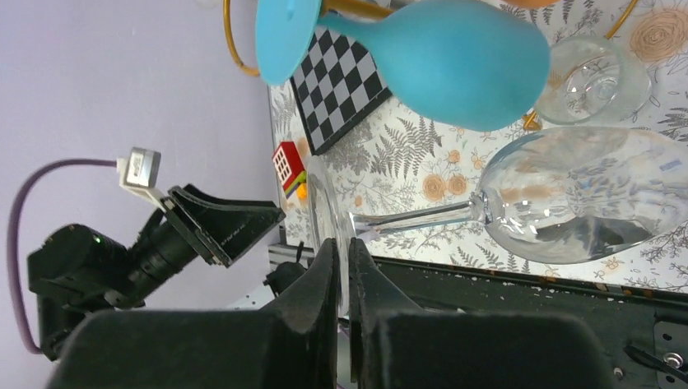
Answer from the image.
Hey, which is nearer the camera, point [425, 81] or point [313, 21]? Point [313, 21].
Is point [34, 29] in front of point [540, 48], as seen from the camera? No.
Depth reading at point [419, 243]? 55.7cm.
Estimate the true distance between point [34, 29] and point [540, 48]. 88.9cm.
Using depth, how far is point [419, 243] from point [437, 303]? 9.6cm.
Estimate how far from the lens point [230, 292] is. 91.3cm.
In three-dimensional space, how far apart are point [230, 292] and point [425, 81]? 84.8cm.
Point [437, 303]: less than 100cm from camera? Yes.
